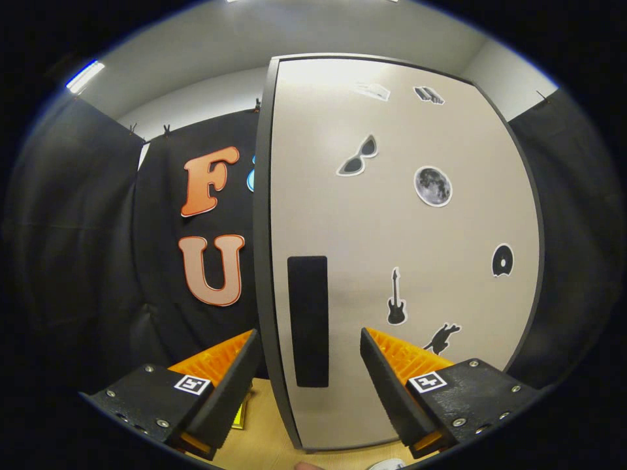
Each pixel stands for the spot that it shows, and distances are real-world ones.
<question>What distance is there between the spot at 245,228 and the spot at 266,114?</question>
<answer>Straight line: 52.1cm.</answer>
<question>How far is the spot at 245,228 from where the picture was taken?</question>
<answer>Maybe 71.0cm.</answer>
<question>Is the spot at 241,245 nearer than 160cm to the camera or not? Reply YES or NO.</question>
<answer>YES</answer>
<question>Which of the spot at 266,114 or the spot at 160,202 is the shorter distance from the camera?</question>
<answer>That would be the spot at 266,114.</answer>
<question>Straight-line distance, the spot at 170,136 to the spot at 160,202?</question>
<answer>Best guess: 46.2cm.</answer>
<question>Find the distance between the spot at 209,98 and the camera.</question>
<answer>Around 97.4cm.</answer>
